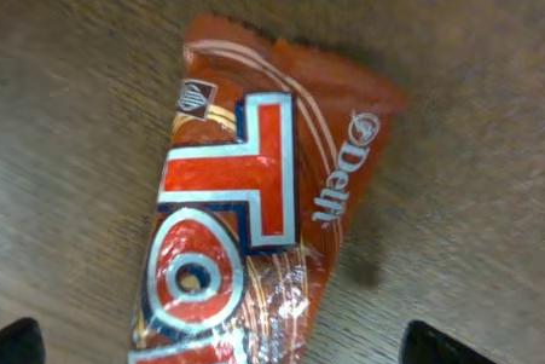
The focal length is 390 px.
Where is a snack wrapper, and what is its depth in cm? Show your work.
Position in the image: (280, 123)
Edge pixels: (157, 213), (338, 246)
Apparent size = sqrt((338 - 157)^2 + (246 - 213)^2) = 184 px
Actual size ≈ 4.6 cm
Distance = focal length * actual size / apparent size = 390 * 4.6 / 184 = 9.7 cm
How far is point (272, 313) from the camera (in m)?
0.095
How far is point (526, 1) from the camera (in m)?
0.094
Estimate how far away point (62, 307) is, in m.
0.120
